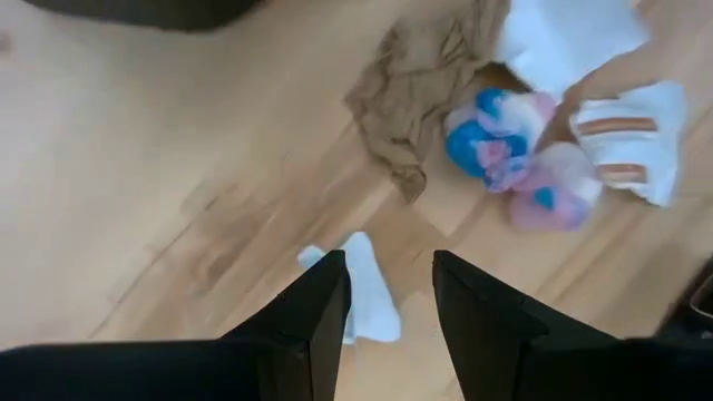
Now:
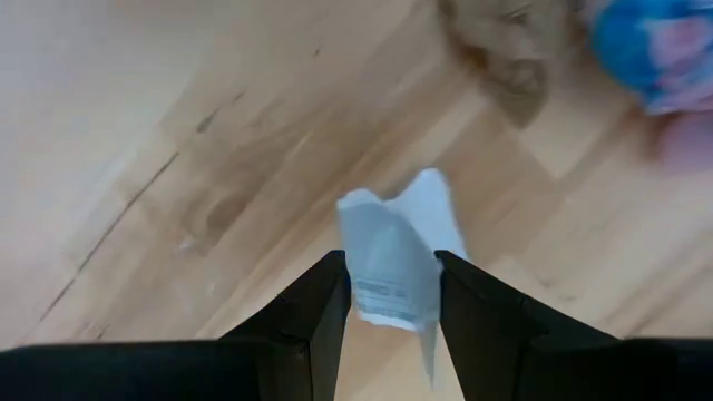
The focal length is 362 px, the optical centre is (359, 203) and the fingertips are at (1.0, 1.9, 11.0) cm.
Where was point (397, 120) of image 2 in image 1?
[335, 201]
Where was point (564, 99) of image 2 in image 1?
[443, 186]
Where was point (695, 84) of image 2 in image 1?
[504, 176]
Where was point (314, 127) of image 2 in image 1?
[281, 206]
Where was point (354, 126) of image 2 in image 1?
[308, 205]
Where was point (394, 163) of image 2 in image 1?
[335, 228]
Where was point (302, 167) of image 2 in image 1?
[273, 232]
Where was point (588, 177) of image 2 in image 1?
[468, 235]
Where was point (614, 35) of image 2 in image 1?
[456, 149]
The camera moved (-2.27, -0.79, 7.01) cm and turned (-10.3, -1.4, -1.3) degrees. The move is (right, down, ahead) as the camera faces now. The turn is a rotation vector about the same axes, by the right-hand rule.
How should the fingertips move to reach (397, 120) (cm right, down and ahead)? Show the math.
In image 1: (335, 201)
Lens distortion: small
With the camera's turn undone = (335, 201) rotated by (10.3, 1.4, 1.3) degrees = (344, 135)
Parallax in x = 344 - 397 = -53 px
Pixels from centre = 344 - 359 = -15 px
Depth = (focal length * move right - pixels from centre * move ahead) / parallax = (362 * (-2.27) - (-15) * 7.01) / (-53) = (-821.74 - (-105.15)) / (-53) = -716.59 / (-53) = 13.5 cm
Right of the camera = (x - centre x) * depth / focal length = (397 - 359) * 13.5 / 362 = 1.4 cm
Down from the camera = (y - centre y) * depth / focal length = (120 - 203) * 13.5 / 362 = -3.1 cm
From the fingertips = (right, down, depth) - fingertips = (1.4, -3.1, 13.5) - (1.0, 1.9, 11.0) = (0.4, -5.0, 2.5) cm
Would closing now pinch that exact spot? no
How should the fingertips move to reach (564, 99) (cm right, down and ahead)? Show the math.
In image 1: (443, 186)
Lens distortion: small
With the camera's turn undone = (443, 186) rotated by (10.3, 1.4, 1.3) degrees = (456, 121)
Parallax in x = 456 - 564 = -108 px
Pixels from centre = 456 - 359 = 97 px
Depth = (focal length * move right - pixels from centre * move ahead) / parallax = (362 * (-2.27) - 97 * 7.01) / (-108) = (-821.74 - 679.97) / (-108) = -1501.71 / (-108) = 13.9 cm
Right of the camera = (x - centre x) * depth / focal length = (564 - 359) * 13.9 / 362 = 7.9 cm
Down from the camera = (y - centre y) * depth / focal length = (99 - 203) * 13.9 / 362 = -4.0 cm
From the fingertips = (right, down, depth) - fingertips = (7.9, -4.0, 13.9) - (1.0, 1.9, 11.0) = (6.9, -5.9, 2.9) cm
Would closing now pinch that exact spot? no
